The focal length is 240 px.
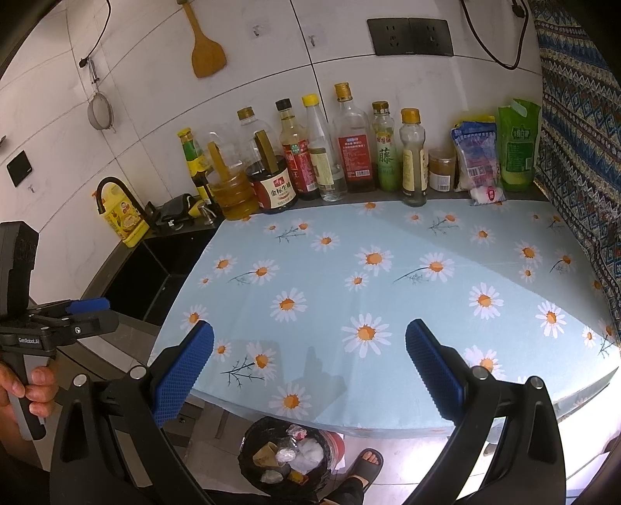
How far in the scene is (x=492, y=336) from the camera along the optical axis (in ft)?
0.773

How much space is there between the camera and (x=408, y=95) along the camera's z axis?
1.284 ft

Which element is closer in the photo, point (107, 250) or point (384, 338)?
point (384, 338)

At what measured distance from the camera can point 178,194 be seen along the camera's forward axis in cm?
73.5

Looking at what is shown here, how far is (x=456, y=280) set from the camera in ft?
1.032

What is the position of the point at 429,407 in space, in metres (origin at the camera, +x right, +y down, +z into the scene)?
(0.141, 0.173, 0.209)

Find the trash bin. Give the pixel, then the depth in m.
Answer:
(287, 457), 0.465 m

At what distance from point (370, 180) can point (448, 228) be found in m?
0.211

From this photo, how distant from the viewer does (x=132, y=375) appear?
62mm

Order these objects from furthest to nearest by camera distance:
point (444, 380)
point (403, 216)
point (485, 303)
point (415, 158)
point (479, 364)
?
point (403, 216) > point (415, 158) > point (485, 303) > point (479, 364) > point (444, 380)

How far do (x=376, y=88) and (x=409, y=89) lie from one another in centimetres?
7.2

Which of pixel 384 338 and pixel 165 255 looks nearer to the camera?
pixel 384 338

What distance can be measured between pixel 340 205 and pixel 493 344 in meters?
0.414

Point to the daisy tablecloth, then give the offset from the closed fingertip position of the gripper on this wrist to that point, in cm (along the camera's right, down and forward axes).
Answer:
(388,295), offset (11.8, 1.8, 20.6)

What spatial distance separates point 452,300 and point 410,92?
426 mm

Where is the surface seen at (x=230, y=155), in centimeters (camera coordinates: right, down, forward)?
(-18.4, -24.5, 51.1)

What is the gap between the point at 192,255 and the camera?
0.720 meters

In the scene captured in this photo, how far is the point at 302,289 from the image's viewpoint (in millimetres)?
388

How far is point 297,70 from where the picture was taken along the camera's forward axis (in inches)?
15.79
